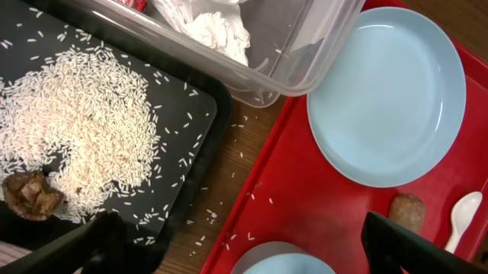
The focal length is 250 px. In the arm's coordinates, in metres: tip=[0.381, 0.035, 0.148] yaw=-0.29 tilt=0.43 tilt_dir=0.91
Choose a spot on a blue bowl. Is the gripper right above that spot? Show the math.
Blue bowl: pixel (283, 260)
Where the gripper would land: (217, 162)
Error right in the image ≈ 0.058 m
Error up in the image ≈ -0.085 m
Image right, in the arm's axes = (cos(yaw), sin(yaw)) = (cos(-0.29), sin(-0.29)) = (0.958, -0.286)
Image up, in the arm's axes = (-sin(yaw), cos(yaw)) = (0.286, 0.958)
Move = error right × image right + error up × image up = 0.058 × (0.958, -0.286) + (-0.085) × (0.286, 0.958) = (0.031, -0.098) m
Goal = tip + move = (0.381, 0.035) + (0.031, -0.098) = (0.412, -0.063) m
Distance to move = √(0.031² + (-0.098)²) = 0.103 m
Lined up (within 0.02 m)? 0.103 ≥ 0.02, so no
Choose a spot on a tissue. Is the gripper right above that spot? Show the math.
Tissue: pixel (209, 27)
Where the gripper would land: (217, 162)
Error right in the image ≈ -0.009 m
Error up in the image ≈ 0.124 m
Image right, in the arm's axes = (cos(yaw), sin(yaw)) = (cos(-0.29), sin(-0.29)) = (0.958, -0.286)
Image up, in the arm's axes = (-sin(yaw), cos(yaw)) = (0.286, 0.958)
Move = error right × image right + error up × image up = -0.009 × (0.958, -0.286) + 0.124 × (0.286, 0.958) = (0.027, 0.121) m
Goal = tip + move = (0.381, 0.035) + (0.027, 0.121) = (0.408, 0.156) m
Distance to move = √(0.027² + 0.121²) = 0.124 m
Lined up (within 0.02 m)? 0.124 ≥ 0.02, so no
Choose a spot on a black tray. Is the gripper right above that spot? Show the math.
Black tray: pixel (217, 136)
Where the gripper would land: (217, 162)
Error right in the image ≈ 0.000 m
Error up in the image ≈ 0.027 m
Image right, in the arm's axes = (cos(yaw), sin(yaw)) = (cos(-0.29), sin(-0.29)) = (0.958, -0.286)
Image up, in the arm's axes = (-sin(yaw), cos(yaw)) = (0.286, 0.958)
Move = error right × image right + error up × image up = 0.000 × (0.958, -0.286) + 0.027 × (0.286, 0.958) = (0.008, 0.026) m
Goal = tip + move = (0.381, 0.035) + (0.008, 0.026) = (0.389, 0.061) m
Distance to move = √(0.008² + 0.026²) = 0.027 m
Lined up (within 0.02 m)? 0.027 ≥ 0.02, so no
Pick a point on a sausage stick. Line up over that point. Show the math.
Sausage stick: pixel (408, 208)
Where the gripper would land: (217, 162)
Error right in the image ≈ 0.207 m
Error up in the image ≈ -0.052 m
Image right, in the arm's axes = (cos(yaw), sin(yaw)) = (cos(-0.29), sin(-0.29)) = (0.958, -0.286)
Image up, in the arm's axes = (-sin(yaw), cos(yaw)) = (0.286, 0.958)
Move = error right × image right + error up × image up = 0.207 × (0.958, -0.286) + (-0.052) × (0.286, 0.958) = (0.183, -0.109) m
Goal = tip + move = (0.381, 0.035) + (0.183, -0.109) = (0.564, -0.074) m
Distance to move = √(0.183² + (-0.109)²) = 0.213 m
Already lined up (within 0.02 m)? 0.213 ≥ 0.02, so no
